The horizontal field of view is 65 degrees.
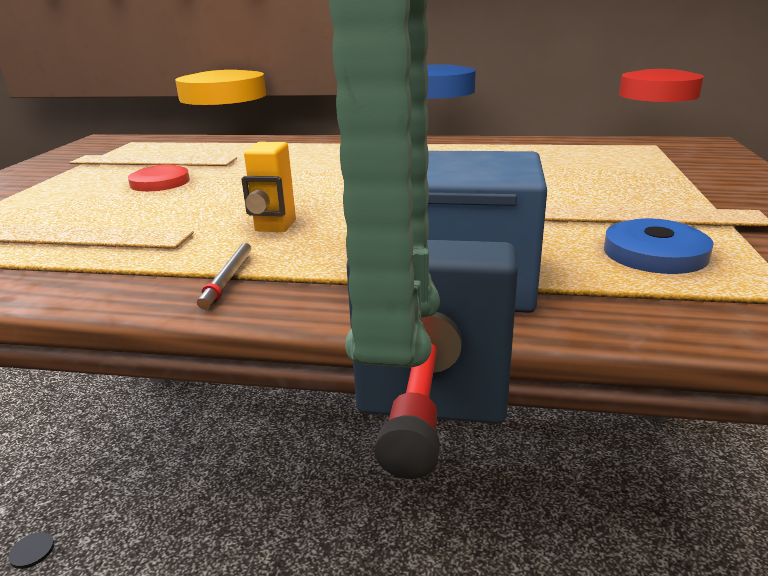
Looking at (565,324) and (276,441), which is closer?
(565,324)

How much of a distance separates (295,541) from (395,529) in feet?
0.75

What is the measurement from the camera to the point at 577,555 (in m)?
1.29

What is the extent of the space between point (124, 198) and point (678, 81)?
1323 millimetres

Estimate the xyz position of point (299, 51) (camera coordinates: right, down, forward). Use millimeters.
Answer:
(-261, -732, 1855)

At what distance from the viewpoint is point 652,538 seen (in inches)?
52.19

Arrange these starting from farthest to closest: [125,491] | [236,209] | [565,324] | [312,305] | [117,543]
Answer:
[125,491], [117,543], [236,209], [312,305], [565,324]

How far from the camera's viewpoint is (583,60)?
75.92 inches

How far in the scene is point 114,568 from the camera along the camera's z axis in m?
1.30

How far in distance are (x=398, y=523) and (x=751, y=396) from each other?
0.97 m

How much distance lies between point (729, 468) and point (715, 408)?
3.668ft

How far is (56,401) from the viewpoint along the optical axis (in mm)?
1848

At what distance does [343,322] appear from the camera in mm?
667

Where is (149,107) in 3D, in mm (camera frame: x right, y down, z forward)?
(-879, -676, 2246)

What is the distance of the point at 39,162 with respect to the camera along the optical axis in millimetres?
1354

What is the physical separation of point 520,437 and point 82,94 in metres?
1.80

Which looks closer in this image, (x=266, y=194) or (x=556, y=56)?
(x=266, y=194)

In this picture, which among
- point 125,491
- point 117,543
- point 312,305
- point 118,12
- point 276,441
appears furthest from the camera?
point 118,12

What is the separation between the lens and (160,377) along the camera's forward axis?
687mm

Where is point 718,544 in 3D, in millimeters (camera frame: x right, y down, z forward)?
(729, 559, 1306)

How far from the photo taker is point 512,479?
149.6 cm

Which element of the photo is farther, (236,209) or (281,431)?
(281,431)

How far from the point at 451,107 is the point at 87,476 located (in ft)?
5.18
